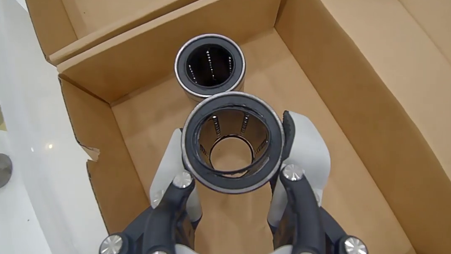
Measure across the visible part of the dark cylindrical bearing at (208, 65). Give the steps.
Actual size: about 5.1 cm
Edge pixels: (175, 75), (243, 56)
Size in the image = sqrt((243 - 175)^2 + (75 - 56)^2) = 71 px
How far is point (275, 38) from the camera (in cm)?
22.9
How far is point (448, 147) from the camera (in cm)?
14.5
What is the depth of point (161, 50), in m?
0.183
